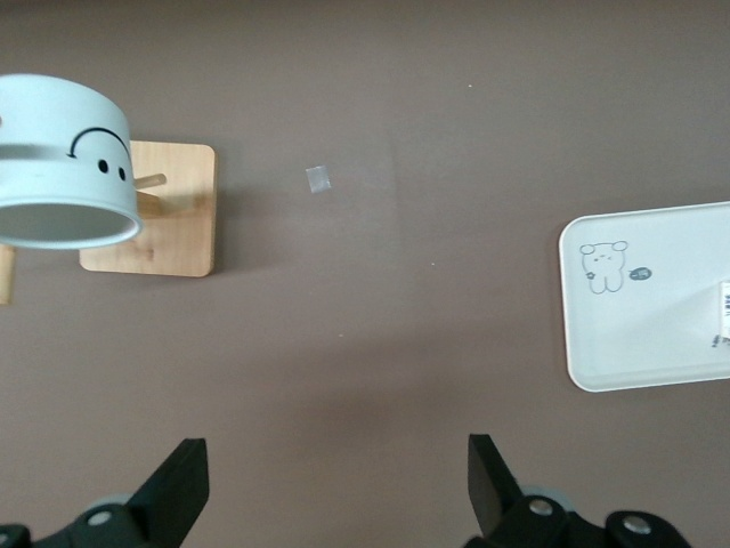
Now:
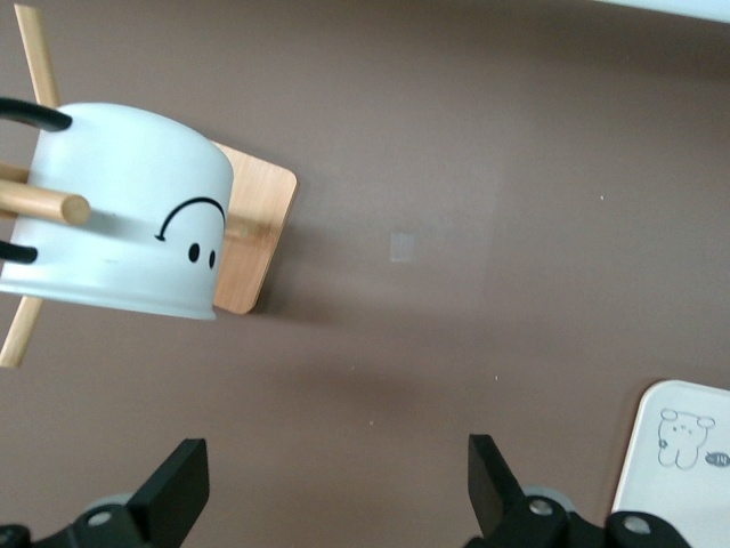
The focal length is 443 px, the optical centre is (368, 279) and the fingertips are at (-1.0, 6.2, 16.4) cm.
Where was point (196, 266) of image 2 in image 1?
[108, 176]
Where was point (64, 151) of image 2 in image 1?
out of view
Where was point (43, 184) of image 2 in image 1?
out of view
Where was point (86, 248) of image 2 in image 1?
[18, 169]
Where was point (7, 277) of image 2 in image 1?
out of view
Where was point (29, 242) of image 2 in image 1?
out of view
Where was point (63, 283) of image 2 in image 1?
[10, 196]
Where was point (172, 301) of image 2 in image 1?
[97, 199]
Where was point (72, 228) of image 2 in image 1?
[5, 160]
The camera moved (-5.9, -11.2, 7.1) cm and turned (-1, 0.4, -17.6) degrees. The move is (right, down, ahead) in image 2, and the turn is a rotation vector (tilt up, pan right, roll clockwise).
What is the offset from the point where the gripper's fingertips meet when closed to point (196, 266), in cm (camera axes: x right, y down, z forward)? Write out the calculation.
Match in image 1: (108, 176)
Lens distortion: small
Corrected for the turn = (108, 176) rotated by (1, -0.4, 17.6) degrees = (147, 92)
Parallax in y = 92 - 266 = -174 px
Pixels from centre = 92 - 279 = -187 px
Depth = (focal length * move down - pixels from centre * move ahead) / parallax = (443 * (-11.2) - (-187) * 7.1) / (-174) = (-4961.6 - (-1327.7)) / (-174) = -3633.9 / (-174) = 20.9 cm
Right of the camera = (x - centre x) * depth / focal length = (196 - 368) * 20.9 / 443 = -8.1 cm
Down from the camera = (y - centre y) * depth / focal length = (266 - 279) * 20.9 / 443 = -0.6 cm
From the fingertips = (right, down, depth) - fingertips = (-8.1, -0.6, 20.9) - (-1.0, 6.2, 16.4) = (-7.1, -6.8, 4.5) cm
Would closing now pinch that exact spot? no
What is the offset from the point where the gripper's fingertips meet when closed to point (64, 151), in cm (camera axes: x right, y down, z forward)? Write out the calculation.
Match in image 1: out of view, so can't triangulate
Estimated depth ≈ 18.1 cm
Right of the camera ≈ -12.6 cm
Down from the camera ≈ -5.3 cm
From the fingertips = (right, down, depth) - fingertips = (-12.6, -5.3, 18.1) - (-1.0, 6.2, 16.4) = (-11.6, -11.5, 1.7) cm
Would closing now pinch that exact spot? no
